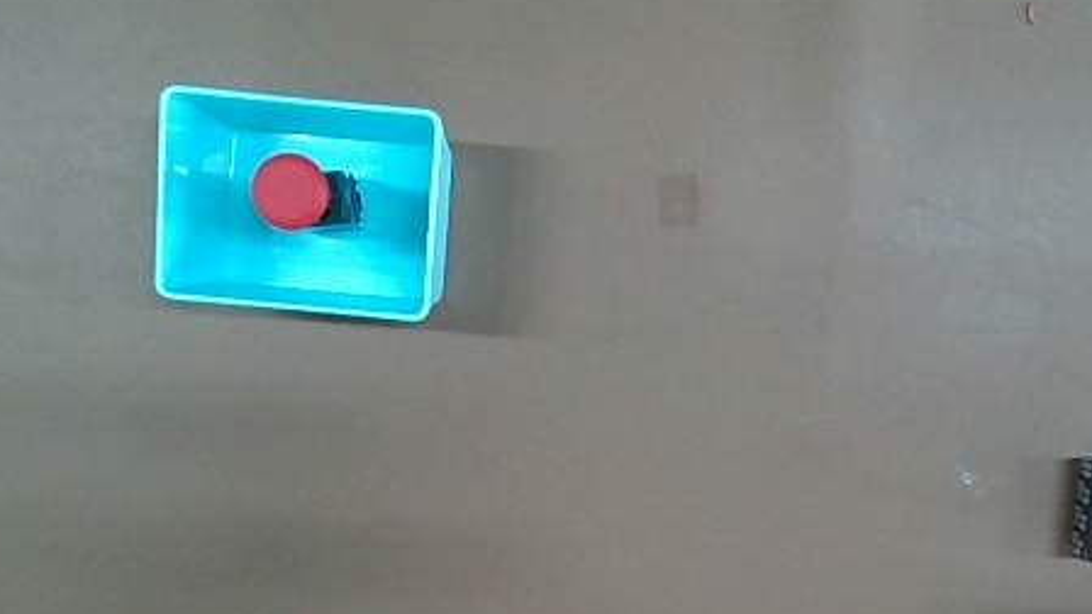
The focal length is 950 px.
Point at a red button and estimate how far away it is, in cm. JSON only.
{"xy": [291, 191], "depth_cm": 47.4}
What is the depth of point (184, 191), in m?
0.509
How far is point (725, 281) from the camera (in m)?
0.566
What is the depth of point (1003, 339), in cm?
57.3
